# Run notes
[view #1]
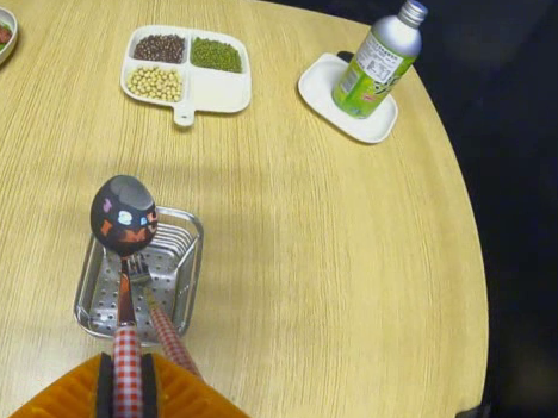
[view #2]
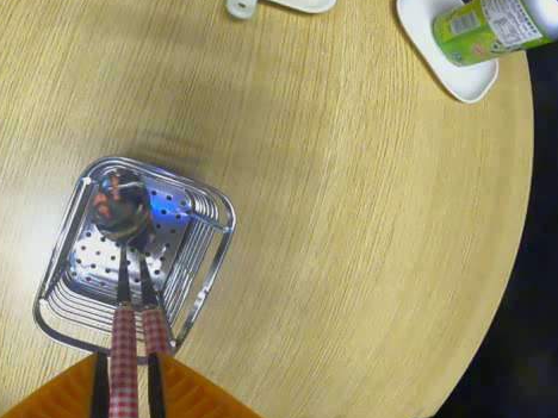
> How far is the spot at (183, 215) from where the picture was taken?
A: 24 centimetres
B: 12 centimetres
A
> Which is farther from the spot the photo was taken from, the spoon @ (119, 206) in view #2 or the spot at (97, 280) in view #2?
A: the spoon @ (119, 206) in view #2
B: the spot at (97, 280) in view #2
B
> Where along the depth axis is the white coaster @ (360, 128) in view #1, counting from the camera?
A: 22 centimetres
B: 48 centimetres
B
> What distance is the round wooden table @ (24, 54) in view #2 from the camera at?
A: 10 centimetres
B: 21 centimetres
B
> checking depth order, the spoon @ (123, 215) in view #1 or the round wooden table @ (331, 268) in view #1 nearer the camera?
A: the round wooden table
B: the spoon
B
